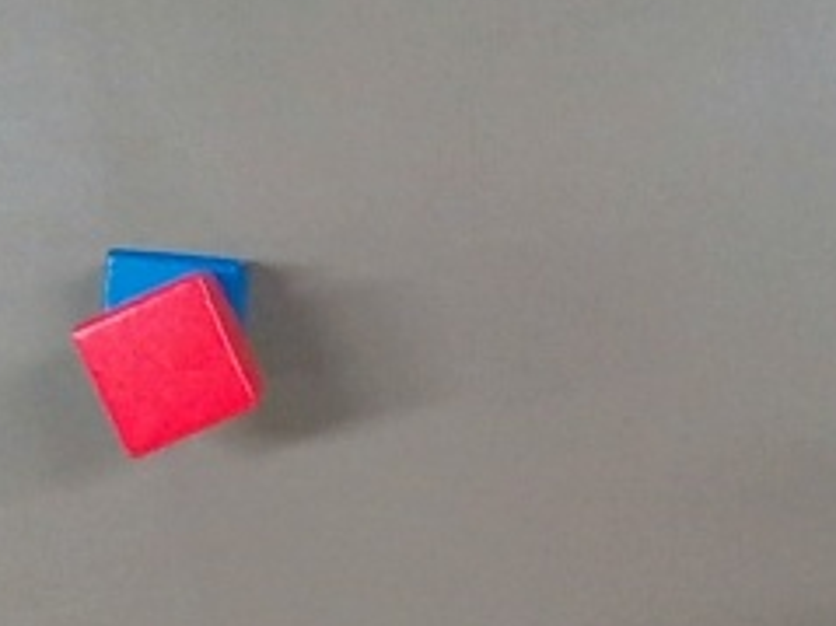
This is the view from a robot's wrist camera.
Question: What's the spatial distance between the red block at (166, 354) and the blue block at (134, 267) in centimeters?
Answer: 5.9 centimetres.

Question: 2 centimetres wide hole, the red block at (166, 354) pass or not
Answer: No.

